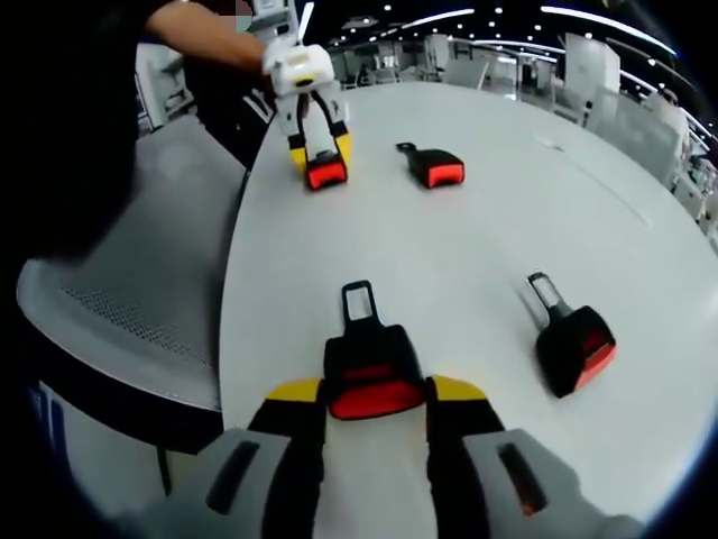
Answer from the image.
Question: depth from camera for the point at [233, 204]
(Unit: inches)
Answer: about 12.8 in

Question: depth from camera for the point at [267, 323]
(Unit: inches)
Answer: about 6.5 in

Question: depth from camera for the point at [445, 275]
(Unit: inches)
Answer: about 6.7 in

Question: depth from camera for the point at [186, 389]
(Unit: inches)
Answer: about 4.7 in

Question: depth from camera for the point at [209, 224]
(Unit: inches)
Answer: about 10.0 in

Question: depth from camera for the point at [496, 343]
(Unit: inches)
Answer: about 5.2 in

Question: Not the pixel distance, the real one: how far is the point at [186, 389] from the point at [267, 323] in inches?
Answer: about 3.4 in

